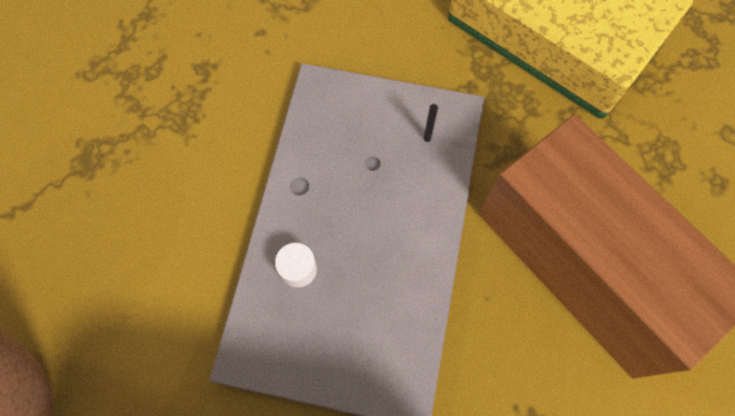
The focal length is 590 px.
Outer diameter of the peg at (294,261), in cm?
1.8
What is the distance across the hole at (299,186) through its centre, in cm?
1.0
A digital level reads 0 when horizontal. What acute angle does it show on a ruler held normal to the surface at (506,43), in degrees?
2
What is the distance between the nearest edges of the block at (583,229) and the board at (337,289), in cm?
0.7
